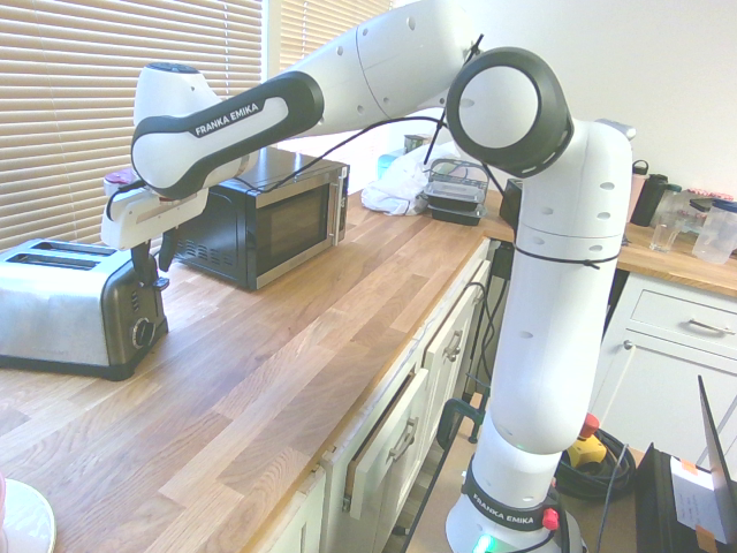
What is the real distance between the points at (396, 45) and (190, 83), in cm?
30.0
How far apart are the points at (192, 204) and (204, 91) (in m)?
0.223
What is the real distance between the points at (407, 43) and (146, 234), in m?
0.477
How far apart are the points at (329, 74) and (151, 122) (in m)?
0.218
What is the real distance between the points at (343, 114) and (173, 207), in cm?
37.0
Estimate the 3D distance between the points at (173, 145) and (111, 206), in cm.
17.1
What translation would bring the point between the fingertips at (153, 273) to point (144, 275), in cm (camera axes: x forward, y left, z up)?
-3.9, -0.3, -0.4
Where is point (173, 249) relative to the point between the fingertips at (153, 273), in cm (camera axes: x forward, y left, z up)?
0.4, -3.2, 4.2
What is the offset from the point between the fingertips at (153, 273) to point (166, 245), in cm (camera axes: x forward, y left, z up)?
-0.4, -2.4, 4.8
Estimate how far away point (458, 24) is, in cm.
44.7
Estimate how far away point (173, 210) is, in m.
0.730
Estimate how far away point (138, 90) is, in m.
0.603
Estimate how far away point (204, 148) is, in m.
0.516
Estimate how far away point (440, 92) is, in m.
0.490
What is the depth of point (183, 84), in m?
0.596
